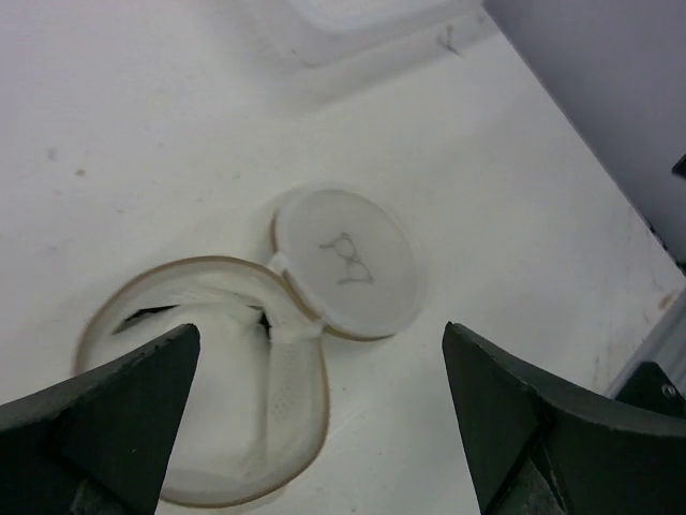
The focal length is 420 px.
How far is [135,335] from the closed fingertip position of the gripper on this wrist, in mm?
167

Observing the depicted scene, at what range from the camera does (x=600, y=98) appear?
1.830ft

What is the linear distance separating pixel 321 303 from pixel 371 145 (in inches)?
7.93

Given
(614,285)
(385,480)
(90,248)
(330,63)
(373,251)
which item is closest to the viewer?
(90,248)

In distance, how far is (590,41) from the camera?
53.1 cm

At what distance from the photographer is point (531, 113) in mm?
538

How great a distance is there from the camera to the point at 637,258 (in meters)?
0.54

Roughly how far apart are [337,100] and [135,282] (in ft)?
0.97

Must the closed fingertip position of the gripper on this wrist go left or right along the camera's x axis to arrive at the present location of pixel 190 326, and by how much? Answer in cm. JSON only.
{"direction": "left", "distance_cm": 4.6}

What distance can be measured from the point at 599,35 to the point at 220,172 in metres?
0.50

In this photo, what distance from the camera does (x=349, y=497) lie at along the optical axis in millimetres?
359

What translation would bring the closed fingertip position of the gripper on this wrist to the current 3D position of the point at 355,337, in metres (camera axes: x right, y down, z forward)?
(0.013, 0.042, 0.216)

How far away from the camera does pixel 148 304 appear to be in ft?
0.85

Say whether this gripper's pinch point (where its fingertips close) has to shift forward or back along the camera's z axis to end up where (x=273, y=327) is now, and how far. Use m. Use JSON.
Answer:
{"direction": "forward", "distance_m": 0.157}

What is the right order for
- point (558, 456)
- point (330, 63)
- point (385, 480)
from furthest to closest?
point (330, 63) > point (385, 480) > point (558, 456)

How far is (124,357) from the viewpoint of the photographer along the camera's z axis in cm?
10.8

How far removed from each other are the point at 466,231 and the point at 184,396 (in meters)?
0.39

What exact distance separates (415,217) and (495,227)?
101 millimetres

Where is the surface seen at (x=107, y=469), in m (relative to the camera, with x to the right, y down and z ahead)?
(-0.051, 0.044, 0.088)

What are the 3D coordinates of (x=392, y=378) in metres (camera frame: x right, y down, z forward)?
(0.041, 0.111, 0.396)

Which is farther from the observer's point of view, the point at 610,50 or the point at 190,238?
the point at 610,50

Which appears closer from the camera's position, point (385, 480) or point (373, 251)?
point (385, 480)

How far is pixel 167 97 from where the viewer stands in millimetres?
394

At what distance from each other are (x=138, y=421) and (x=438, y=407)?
34.8cm

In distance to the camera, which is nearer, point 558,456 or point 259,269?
point 558,456

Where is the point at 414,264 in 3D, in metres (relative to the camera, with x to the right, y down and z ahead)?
(0.066, 0.004, 0.432)

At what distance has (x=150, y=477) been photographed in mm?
108
